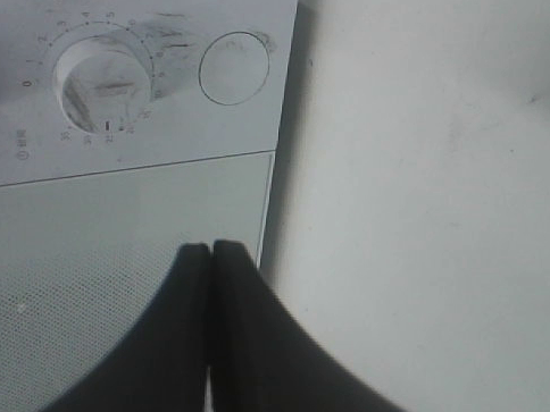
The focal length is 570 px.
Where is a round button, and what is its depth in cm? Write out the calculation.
Location: (234, 65)
Edge pixels: (207, 95), (261, 42)
Size in the image = sqrt((261 - 207)**2 + (95 - 42)**2) = 76 px
Actual size ~ 3.5 cm
Depth = focal length * actual size / size in the image = 570 * 3.5 / 76 = 26.2 cm
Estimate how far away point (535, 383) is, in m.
0.181
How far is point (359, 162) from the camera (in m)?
0.254
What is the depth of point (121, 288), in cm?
29.5
